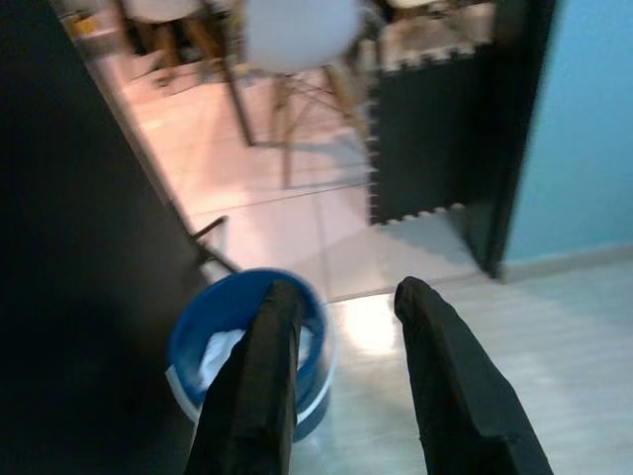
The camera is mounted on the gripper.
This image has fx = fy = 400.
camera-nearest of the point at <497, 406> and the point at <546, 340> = point at <497, 406>
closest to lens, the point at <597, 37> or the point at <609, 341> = point at <597, 37>
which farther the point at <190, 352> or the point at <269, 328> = point at <190, 352>
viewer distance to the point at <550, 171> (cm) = 81.2
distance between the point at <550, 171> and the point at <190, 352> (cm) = 80.9
